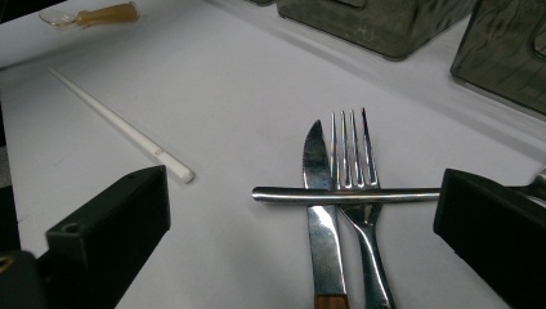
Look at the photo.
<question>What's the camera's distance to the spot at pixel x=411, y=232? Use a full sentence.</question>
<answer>The camera is separated from the spot at pixel x=411, y=232 by 13 cm.</answer>
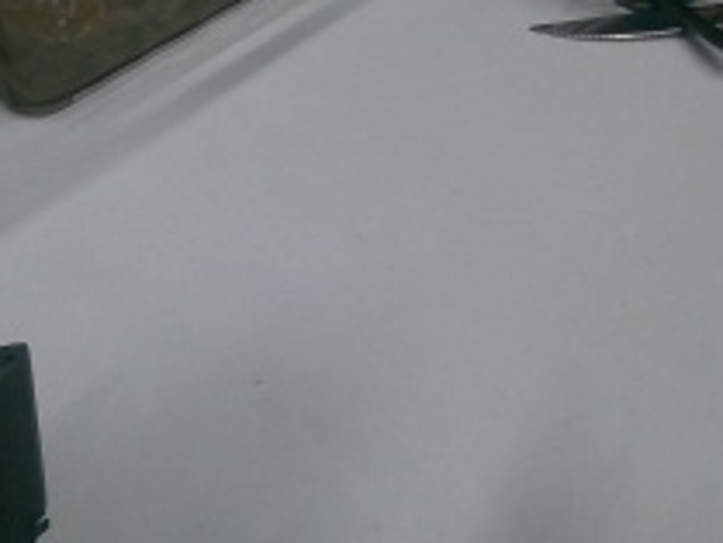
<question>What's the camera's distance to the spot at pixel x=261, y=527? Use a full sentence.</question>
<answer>The camera is separated from the spot at pixel x=261, y=527 by 14 cm.</answer>
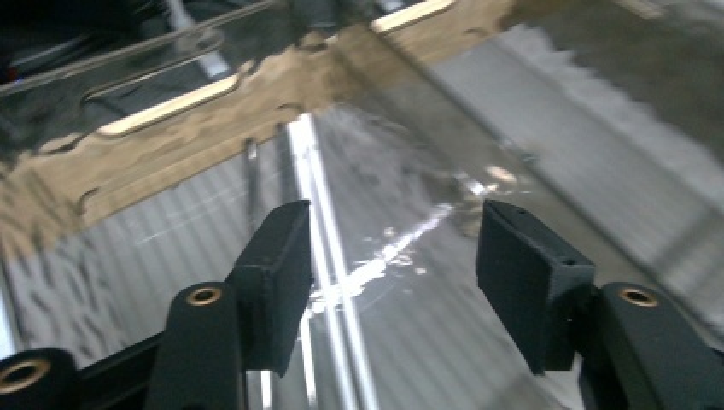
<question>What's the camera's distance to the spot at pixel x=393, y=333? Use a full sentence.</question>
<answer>The camera is separated from the spot at pixel x=393, y=333 by 19 cm.</answer>
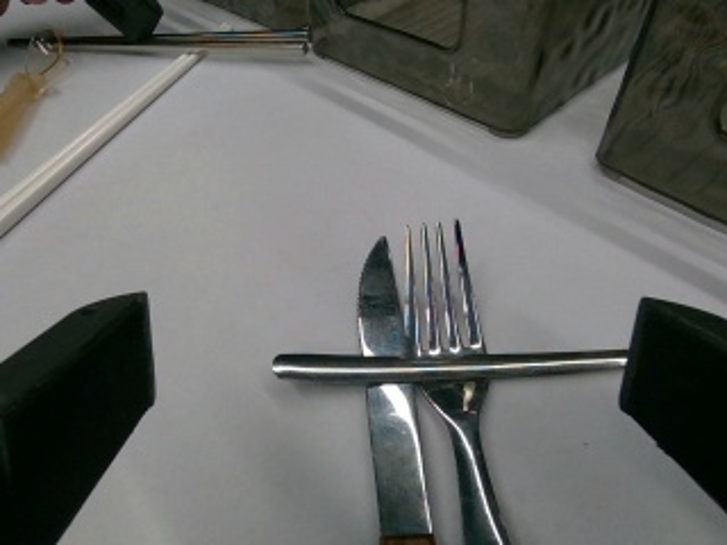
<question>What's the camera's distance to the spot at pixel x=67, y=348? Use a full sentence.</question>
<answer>The camera is separated from the spot at pixel x=67, y=348 by 7 cm.</answer>
